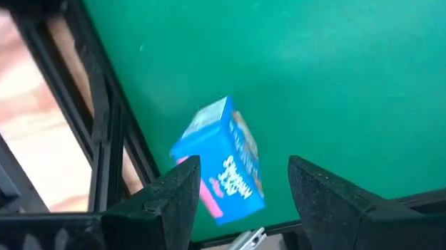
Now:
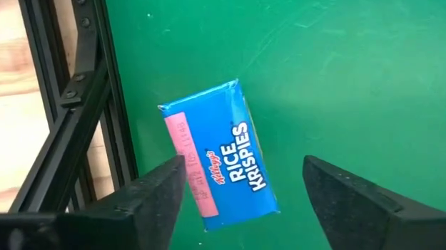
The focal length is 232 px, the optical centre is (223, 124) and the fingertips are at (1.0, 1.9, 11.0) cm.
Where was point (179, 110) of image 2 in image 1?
[185, 153]
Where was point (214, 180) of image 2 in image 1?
[217, 195]
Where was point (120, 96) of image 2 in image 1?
[134, 120]
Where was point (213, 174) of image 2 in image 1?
[216, 192]
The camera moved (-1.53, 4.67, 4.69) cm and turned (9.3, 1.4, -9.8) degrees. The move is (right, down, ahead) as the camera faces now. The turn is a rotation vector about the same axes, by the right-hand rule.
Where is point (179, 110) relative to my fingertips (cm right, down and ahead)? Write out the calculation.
Same point in image 1: (185, 153)
Lens distortion: small
Corrected for the turn = (185, 153) rotated by (-9.3, -1.4, 9.8) degrees = (170, 185)
Parallax in y = 185 − 110 = 75 px
Pixels from centre = 185 − 124 = 61 px
Depth = (focal length × move down − pixels from centre × move ahead) ÷ parallax = (232 × 4.67 − 61 × 4.69) ÷ 75 = (1083.44 − 286.09) ÷ 75 = 797.35 ÷ 75 = 10.6 cm
Right of the camera = (x − centre x) × depth ÷ focal length = (179 − 223) × 10.6 ÷ 232 = -2.0 cm
Down from the camera = (y − centre y) × depth ÷ focal length = (110 − 124) × 10.6 ÷ 232 = -0.6 cm
Offset = (right, down, depth) − fingertips = (-2.0, -0.6, 10.6) − (1.0, 1.9, 11.0) = (-3.0, -2.5, -0.4) cm
Between the fingers? no
